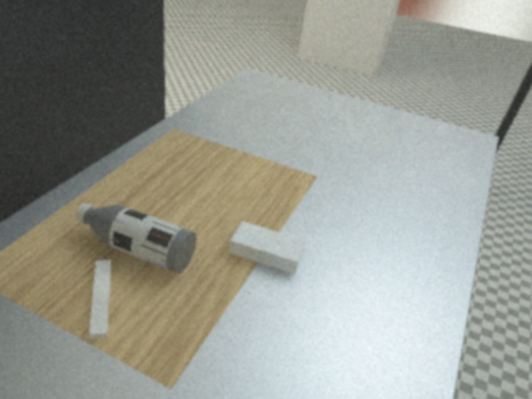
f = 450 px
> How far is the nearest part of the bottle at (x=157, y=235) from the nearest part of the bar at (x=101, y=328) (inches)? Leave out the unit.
0.8
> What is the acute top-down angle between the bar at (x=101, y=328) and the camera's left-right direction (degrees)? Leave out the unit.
77
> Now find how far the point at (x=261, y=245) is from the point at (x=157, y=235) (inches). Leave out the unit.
6.3
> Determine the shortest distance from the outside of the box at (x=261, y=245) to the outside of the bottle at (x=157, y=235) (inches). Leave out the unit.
2.0
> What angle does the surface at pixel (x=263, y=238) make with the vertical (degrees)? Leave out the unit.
90
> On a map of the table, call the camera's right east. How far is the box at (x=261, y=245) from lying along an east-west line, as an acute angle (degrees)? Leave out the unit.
18
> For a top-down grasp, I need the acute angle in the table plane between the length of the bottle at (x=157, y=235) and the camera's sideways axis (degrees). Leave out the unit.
21
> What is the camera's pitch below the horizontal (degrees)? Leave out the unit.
36
